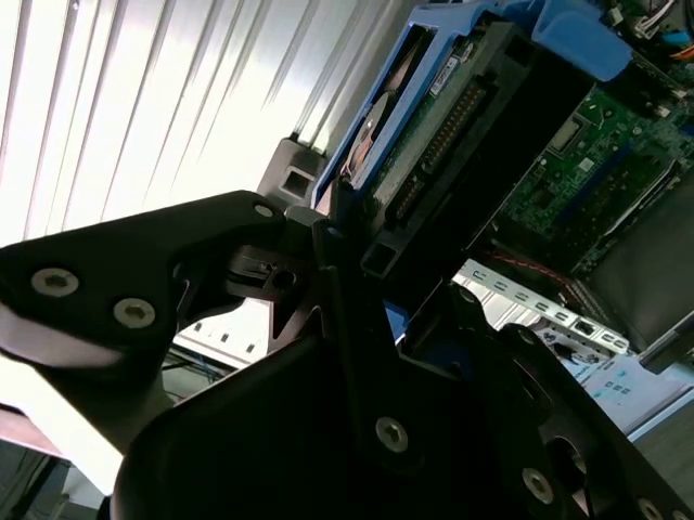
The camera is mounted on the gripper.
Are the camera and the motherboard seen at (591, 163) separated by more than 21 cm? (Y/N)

Y.

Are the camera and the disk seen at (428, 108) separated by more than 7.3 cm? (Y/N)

Y.

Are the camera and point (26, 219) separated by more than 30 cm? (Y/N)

Y.

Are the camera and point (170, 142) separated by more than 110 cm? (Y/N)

N.

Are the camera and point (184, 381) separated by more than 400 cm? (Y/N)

N.

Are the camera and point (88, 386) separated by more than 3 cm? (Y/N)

Y.

